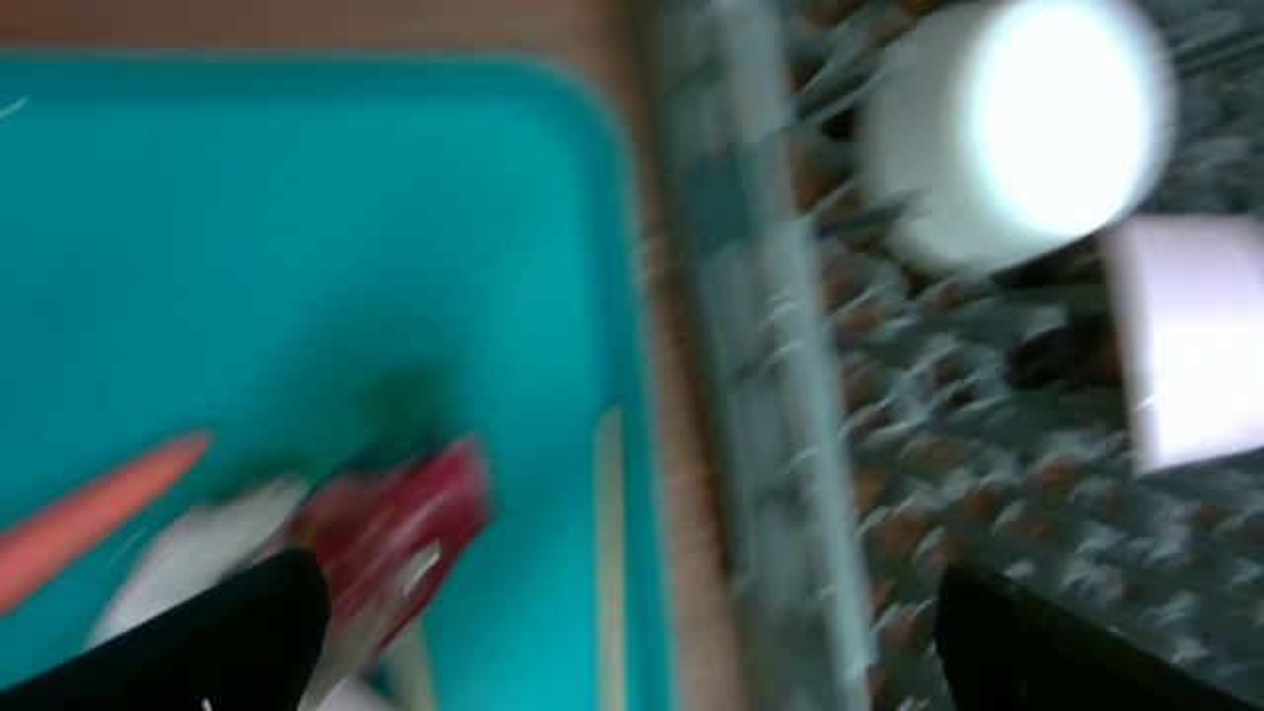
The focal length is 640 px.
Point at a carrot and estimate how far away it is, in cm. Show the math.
Location: (99, 524)
Edges: (77, 488), (110, 531)
Apparent size = sqrt((110 - 77)**2 + (531 - 488)**2) = 54 px
Actual size ~ 1.9 cm
Depth = focal length * actual size / apparent size = 640 * 1.9 / 54 = 22.5 cm
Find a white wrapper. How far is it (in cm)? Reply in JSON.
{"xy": [198, 573], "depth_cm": 23.3}
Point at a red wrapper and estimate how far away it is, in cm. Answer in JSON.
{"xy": [405, 544], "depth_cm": 24.2}
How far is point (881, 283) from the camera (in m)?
0.323
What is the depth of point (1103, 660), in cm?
6.4
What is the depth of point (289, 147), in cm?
25.9
